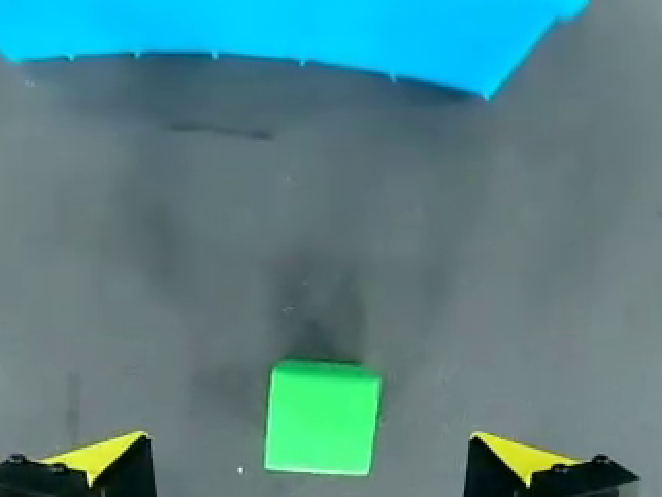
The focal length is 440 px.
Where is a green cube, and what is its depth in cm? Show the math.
Pixel: (322, 403)
Edges: (269, 413), (374, 423)
Span in the image = √((374 − 269)² + (423 − 413)²) = 105 px
Actual span ≈ 2.8 cm
Distance from the camera = focal length × actual span / span in the image = 440 × 2.8 / 105 = 11.7 cm
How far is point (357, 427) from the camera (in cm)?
11.2
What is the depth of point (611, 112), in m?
0.148
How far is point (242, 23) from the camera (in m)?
0.126
